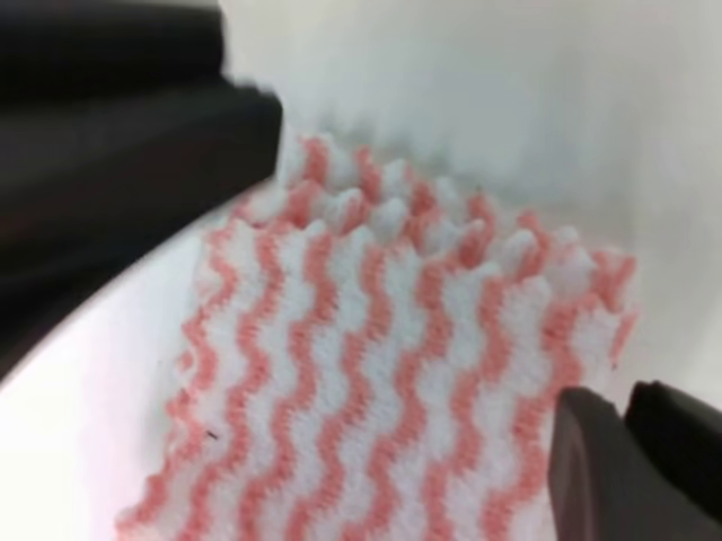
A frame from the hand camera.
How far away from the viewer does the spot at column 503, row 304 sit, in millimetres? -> 156
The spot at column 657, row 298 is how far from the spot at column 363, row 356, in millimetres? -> 67
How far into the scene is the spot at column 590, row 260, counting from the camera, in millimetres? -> 152
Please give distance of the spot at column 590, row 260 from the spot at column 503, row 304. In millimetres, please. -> 21
